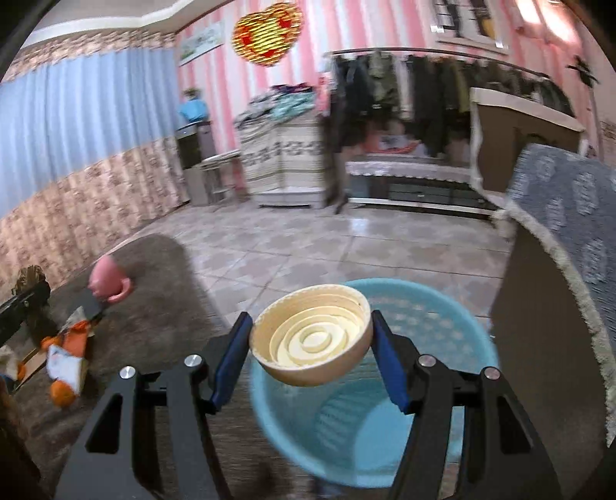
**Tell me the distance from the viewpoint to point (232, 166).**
approximately 8.0 feet

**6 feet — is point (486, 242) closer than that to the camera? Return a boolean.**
true

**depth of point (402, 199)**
approximately 5.7 feet

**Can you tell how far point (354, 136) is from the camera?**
approximately 5.4 feet

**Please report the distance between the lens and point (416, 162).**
approximately 5.3 feet

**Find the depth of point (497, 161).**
approximately 3.6 feet

